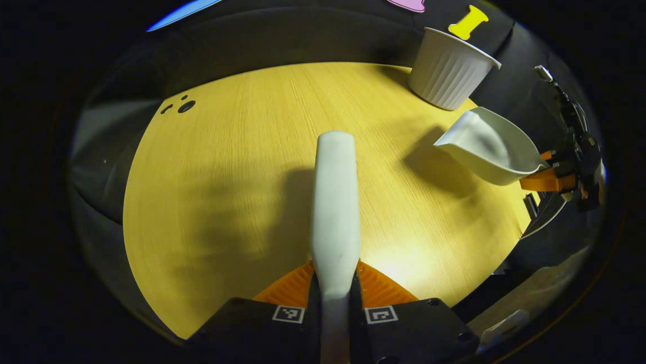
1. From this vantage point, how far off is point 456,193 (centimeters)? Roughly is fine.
The depth is 25 centimeters.
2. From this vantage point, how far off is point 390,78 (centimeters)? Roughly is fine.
The depth is 41 centimeters.
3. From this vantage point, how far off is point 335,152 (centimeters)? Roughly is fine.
The depth is 14 centimeters.
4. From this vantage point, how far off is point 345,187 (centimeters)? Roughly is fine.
The depth is 13 centimeters.
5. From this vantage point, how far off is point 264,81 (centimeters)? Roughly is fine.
The depth is 35 centimeters.
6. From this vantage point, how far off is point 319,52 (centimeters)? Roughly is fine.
The depth is 37 centimeters.
